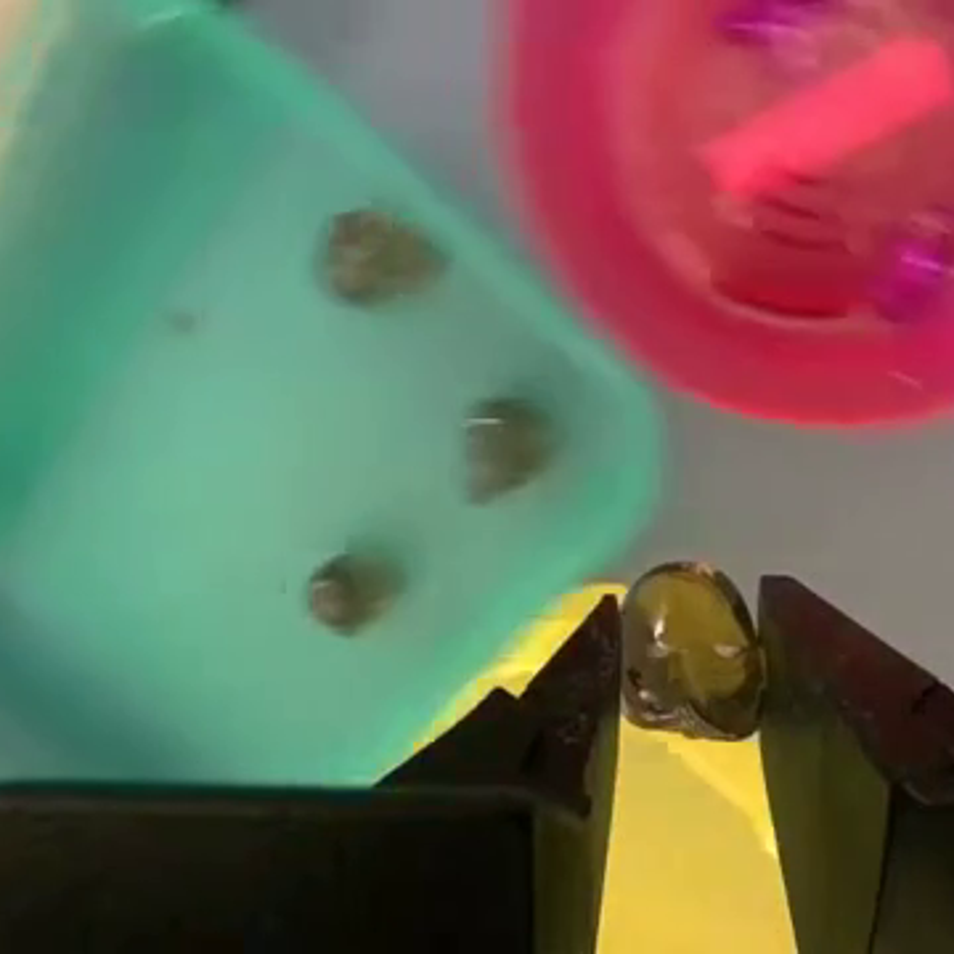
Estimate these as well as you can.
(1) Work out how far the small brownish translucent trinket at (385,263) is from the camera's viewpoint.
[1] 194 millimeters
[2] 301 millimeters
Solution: [1]
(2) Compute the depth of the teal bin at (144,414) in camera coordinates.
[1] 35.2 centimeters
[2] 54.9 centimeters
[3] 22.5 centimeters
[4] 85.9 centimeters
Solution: [3]
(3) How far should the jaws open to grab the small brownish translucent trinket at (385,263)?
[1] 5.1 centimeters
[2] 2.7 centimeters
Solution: [2]
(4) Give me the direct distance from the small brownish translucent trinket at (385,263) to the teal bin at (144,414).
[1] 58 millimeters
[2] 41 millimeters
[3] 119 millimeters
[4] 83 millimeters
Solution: [4]
